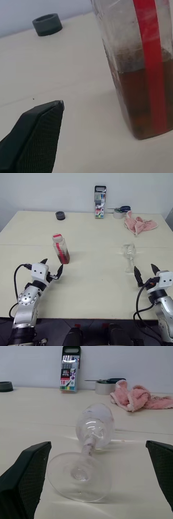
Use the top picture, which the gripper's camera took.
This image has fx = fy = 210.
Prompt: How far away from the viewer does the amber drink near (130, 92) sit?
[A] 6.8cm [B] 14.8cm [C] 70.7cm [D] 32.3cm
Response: [B]

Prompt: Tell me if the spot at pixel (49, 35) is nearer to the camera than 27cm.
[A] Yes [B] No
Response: [B]

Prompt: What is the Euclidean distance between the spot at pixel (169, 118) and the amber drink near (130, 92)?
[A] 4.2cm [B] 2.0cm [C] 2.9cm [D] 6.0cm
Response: [A]

